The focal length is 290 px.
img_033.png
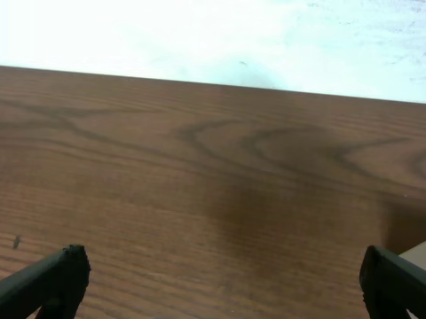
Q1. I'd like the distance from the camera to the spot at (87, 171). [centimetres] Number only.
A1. 38.1

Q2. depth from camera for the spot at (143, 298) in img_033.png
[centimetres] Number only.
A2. 29.5

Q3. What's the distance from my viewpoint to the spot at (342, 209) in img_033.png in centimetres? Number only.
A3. 32.4

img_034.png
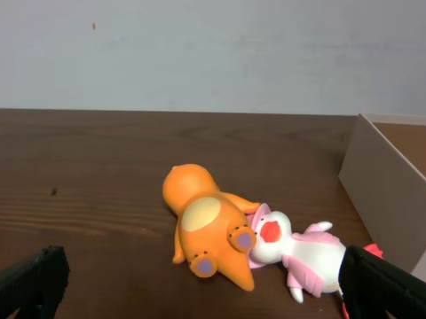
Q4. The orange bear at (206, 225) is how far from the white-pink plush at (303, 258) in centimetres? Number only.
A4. 9.2

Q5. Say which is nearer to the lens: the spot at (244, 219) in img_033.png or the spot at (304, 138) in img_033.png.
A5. spot at (244, 219) in img_033.png

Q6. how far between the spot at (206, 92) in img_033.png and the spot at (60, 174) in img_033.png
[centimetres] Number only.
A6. 23.2

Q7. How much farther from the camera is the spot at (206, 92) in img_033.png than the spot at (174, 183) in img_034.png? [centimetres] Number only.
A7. 12.3

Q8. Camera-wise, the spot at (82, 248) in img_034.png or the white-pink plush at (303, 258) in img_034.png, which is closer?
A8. white-pink plush at (303, 258) in img_034.png

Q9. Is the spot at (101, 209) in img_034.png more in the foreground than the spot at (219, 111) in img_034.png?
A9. Yes

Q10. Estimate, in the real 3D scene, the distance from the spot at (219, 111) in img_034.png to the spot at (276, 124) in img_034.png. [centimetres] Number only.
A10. 12.3

